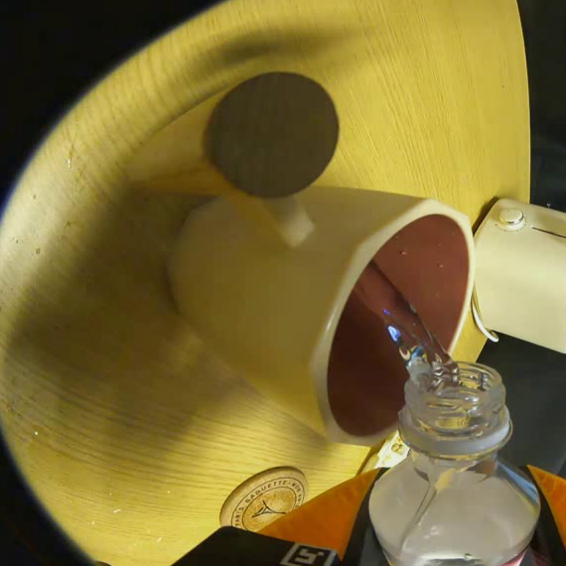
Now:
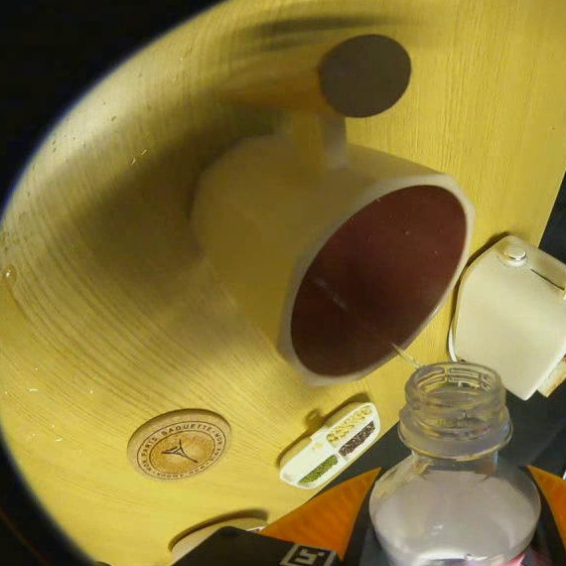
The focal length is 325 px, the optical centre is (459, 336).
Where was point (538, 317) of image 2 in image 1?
[555, 272]
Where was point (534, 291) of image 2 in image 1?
[542, 248]
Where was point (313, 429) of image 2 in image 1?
[377, 446]
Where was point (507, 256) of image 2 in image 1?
[505, 222]
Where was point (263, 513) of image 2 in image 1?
hidden
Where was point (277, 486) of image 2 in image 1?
hidden
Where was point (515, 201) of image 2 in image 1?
[493, 167]
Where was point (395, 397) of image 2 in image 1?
hidden
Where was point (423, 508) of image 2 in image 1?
moved
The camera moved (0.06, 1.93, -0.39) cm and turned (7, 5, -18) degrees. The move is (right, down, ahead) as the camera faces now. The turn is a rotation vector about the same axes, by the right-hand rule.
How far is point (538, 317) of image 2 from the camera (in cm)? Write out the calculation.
In image 1: (555, 272)
Lens distortion: too large to triangulate
Depth by eye ≈ 35.7 cm
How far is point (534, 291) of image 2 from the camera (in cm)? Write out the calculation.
In image 1: (542, 248)
Lens distortion: too large to triangulate
Depth by eye ≈ 36.0 cm
